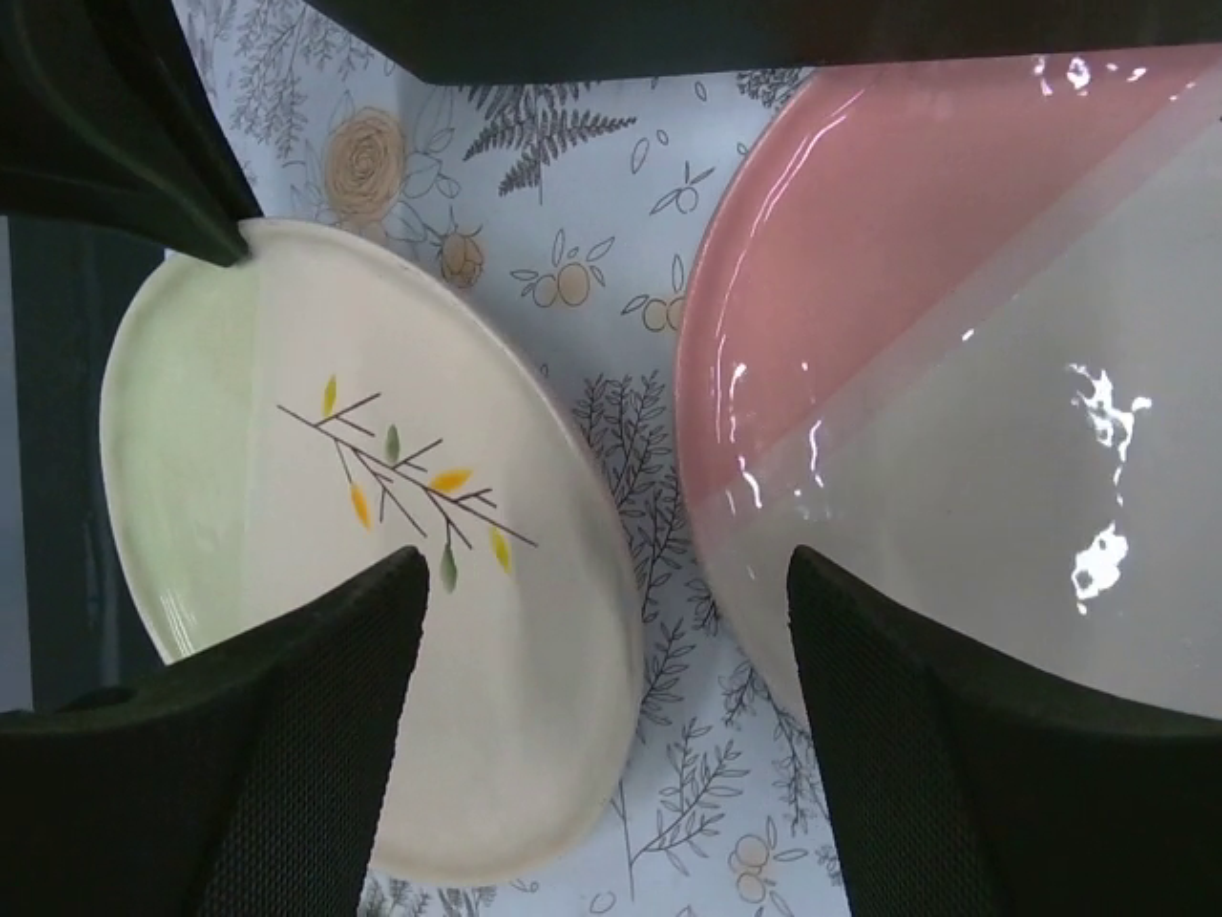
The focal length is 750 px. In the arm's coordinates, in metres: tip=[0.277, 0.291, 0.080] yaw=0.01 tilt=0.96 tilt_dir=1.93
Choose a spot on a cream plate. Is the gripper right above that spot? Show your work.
Cream plate: at (344, 497)
Where the gripper would land: (696, 540)
Error right in the image ≈ -0.101 m
Error up in the image ≈ 0.010 m
Image right, in the arm's axes = (cos(yaw), sin(yaw)) = (cos(0.01), sin(0.01)) = (1.000, 0.010)
Image up, in the arm's axes = (-sin(yaw), cos(yaw)) = (-0.010, 1.000)
Move = error right × image right + error up × image up = -0.101 × (1.000, 0.010) + 0.010 × (-0.010, 1.000) = (-0.101, 0.009) m
Target = tip + move = (0.277, 0.291) + (-0.101, 0.009) = (0.176, 0.300) m
Length of the move = √((-0.101)² + 0.009²) = 0.101 m
Lined up (within 0.02 m)? 0.101 ≥ 0.02, so no
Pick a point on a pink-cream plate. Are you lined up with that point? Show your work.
Pink-cream plate: at (917, 287)
Where the gripper would land: (696, 540)
Error right in the image ≈ 0.055 m
Error up in the image ≈ 0.061 m
Image right, in the arm's axes = (cos(yaw), sin(yaw)) = (cos(0.01), sin(0.01)) = (1.000, 0.010)
Image up, in the arm's axes = (-sin(yaw), cos(yaw)) = (-0.010, 1.000)
Move = error right × image right + error up × image up = 0.055 × (1.000, 0.010) + 0.061 × (-0.010, 1.000) = (0.054, 0.062) m
Target = tip + move = (0.277, 0.291) + (0.054, 0.062) = (0.331, 0.353) m
Length of the move = √(0.054² + 0.062²) = 0.082 m
Lined up (within 0.02 m)? 0.082 ≥ 0.02, so no
